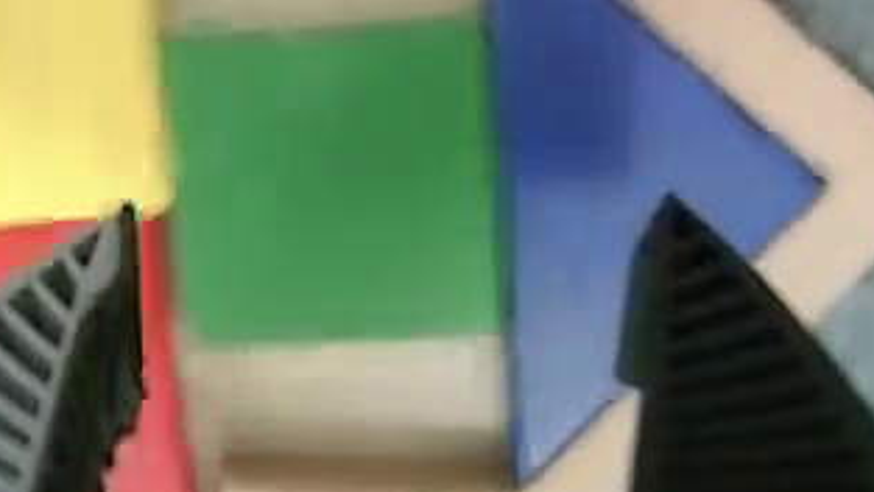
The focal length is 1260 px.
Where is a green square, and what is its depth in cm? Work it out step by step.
Location: (336, 149)
Edges: (181, 194), (493, 175)
Size in pixels = sqrt((493 - 181)^2 + (194 - 175)^2) = 313 px
Physical size: about 3.2 cm
Depth = focal length * physical size / size in pixels = 1260 * 3.2 / 313 = 12.9 cm
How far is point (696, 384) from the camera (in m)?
0.095
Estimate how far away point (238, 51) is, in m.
0.129
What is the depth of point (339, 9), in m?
0.128
